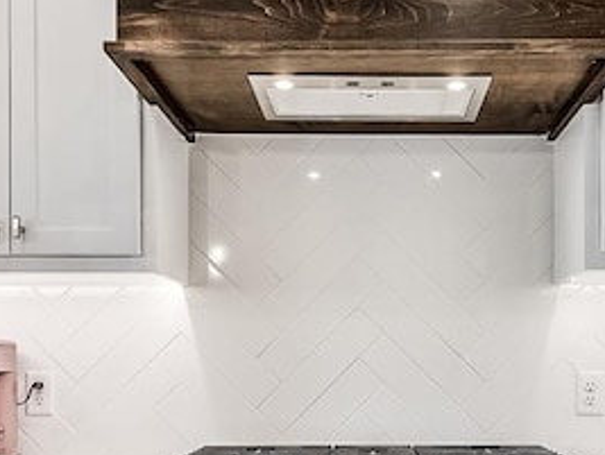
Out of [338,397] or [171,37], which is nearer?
[171,37]

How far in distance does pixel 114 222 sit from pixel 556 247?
101cm

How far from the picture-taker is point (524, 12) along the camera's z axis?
185cm

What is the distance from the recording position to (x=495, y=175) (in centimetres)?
245

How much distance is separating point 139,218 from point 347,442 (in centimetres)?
73

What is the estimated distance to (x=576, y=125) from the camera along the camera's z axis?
87.0 inches

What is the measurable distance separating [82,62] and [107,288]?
22.0 inches

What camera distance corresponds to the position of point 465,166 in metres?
2.46

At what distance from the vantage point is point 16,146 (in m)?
2.20

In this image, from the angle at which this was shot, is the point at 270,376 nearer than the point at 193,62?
No

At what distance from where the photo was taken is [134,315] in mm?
2472

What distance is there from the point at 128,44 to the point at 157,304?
2.53 feet

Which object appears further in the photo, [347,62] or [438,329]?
[438,329]

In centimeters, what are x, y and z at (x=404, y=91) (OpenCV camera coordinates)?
(21, -28, 212)

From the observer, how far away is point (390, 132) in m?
2.46

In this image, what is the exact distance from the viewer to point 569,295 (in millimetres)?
2410

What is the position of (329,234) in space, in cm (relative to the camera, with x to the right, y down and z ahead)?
(7, 2, 247)

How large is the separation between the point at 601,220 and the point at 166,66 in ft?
3.00

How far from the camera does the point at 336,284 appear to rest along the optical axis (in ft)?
8.05

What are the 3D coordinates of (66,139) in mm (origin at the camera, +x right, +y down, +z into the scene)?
(-483, -178, 2195)

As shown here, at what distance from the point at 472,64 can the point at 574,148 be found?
42 centimetres
